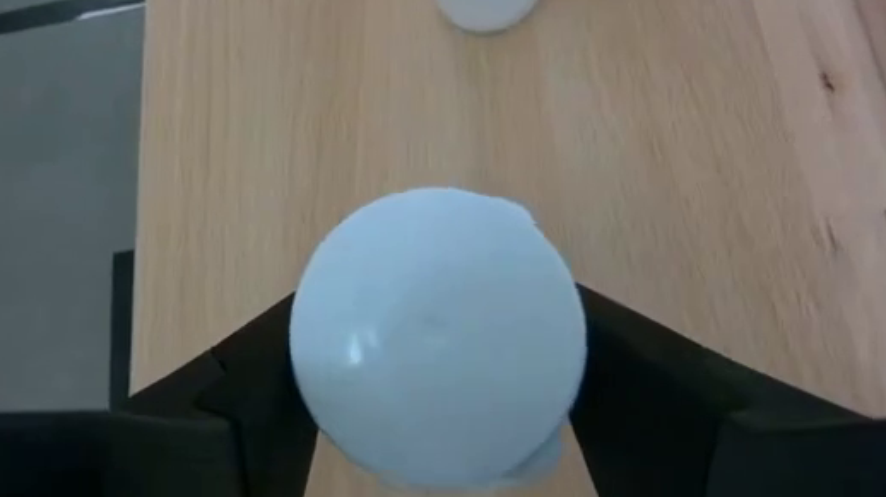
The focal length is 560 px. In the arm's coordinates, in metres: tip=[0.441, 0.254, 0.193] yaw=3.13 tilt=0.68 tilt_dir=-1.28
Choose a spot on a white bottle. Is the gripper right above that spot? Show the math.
White bottle: at (435, 335)
Where the gripper would land: (436, 306)
Error right in the image ≈ 0.005 m
Error up in the image ≈ -0.009 m
Image right, in the arm's axes = (cos(yaw), sin(yaw)) = (cos(3.13), sin(3.13)) = (-1.000, 0.012)
Image up, in the arm's axes = (-sin(yaw), cos(yaw)) = (-0.012, -1.000)
Move = error right × image right + error up × image up = 0.005 × (-1.000, 0.012) + (-0.009) × (-0.012, -1.000) = (-0.005, 0.009) m
Goal = tip + move = (0.441, 0.254) + (-0.005, 0.009) = (0.436, 0.263) m
Distance to move = √((-0.005)² + 0.009²) = 0.010 m
Lined up (within 0.02 m)? 0.010 < 0.02, so yes
